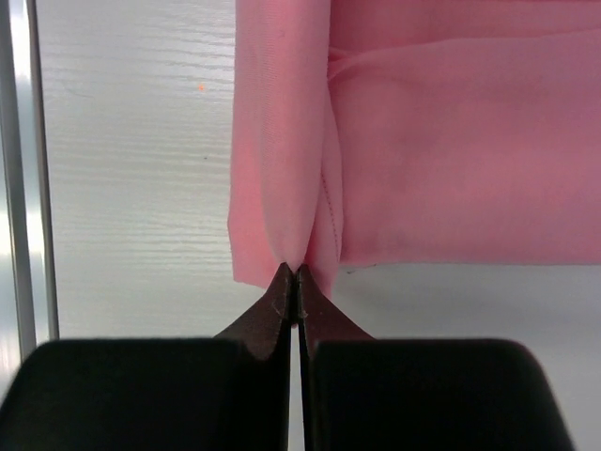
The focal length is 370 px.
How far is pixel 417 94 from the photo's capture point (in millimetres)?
172

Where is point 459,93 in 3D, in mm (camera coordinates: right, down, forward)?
(75, -62, 170)

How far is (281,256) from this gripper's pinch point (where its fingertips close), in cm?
1.4

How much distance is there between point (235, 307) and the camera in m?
0.19

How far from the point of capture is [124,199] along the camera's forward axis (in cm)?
19.0

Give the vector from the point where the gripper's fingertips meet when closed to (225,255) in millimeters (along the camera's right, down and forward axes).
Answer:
(-36, -6, 41)

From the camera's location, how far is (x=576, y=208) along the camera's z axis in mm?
174

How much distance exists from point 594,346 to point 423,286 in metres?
0.09

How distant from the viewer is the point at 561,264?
0.18 meters

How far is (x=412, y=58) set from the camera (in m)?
0.17

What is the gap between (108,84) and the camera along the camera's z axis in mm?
182

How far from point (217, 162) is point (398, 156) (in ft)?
0.29

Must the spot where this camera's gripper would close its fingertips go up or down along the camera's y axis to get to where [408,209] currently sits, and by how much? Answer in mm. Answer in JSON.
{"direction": "up", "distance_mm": 29}

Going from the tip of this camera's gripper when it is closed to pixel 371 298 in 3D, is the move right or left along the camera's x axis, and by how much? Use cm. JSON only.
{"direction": "right", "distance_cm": 3.9}

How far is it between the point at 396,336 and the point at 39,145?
210mm

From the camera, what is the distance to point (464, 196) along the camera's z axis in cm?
17.5

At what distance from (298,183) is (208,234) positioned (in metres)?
0.06

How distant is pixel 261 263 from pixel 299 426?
0.09 meters

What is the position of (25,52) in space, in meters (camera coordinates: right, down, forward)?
(-0.137, -0.087, 0.182)

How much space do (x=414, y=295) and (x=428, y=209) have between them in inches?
1.74

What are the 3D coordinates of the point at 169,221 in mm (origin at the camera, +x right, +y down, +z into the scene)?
(-67, -3, 190)

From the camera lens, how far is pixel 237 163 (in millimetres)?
180
